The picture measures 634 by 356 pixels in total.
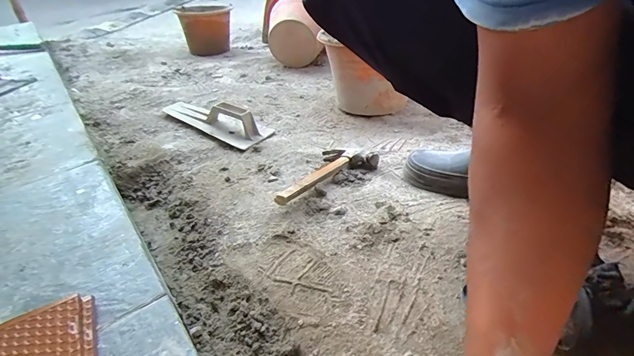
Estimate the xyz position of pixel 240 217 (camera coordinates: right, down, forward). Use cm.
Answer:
(-12.9, 6.7, 63.7)

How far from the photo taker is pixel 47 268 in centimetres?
47.3

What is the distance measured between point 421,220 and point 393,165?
175 mm

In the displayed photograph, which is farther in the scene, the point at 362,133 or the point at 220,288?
the point at 362,133

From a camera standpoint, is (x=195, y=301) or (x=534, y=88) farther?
(x=195, y=301)

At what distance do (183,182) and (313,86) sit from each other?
61.3cm

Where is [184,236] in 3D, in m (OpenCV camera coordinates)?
(-0.231, 0.101, 0.655)

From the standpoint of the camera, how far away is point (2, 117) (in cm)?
101.4

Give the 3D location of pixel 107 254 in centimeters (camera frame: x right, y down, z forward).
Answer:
(-26.7, 9.8, 48.1)

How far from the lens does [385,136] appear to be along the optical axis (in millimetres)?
872

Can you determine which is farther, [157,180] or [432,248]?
[157,180]

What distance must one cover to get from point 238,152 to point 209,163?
68 mm

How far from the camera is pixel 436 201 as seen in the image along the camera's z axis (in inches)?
24.43

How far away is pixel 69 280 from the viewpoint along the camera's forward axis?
0.450 metres

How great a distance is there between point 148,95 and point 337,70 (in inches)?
23.26

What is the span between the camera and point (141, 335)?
1.230 ft

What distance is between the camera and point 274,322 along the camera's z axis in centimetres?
48.1

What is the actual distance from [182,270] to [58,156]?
38.9 centimetres

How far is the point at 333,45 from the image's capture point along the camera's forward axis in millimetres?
880

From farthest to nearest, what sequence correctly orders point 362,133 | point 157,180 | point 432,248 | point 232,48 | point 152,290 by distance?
point 232,48
point 362,133
point 157,180
point 432,248
point 152,290

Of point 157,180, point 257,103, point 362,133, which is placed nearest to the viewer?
point 157,180

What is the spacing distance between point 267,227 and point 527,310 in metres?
0.425

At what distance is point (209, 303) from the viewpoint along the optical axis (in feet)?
1.776
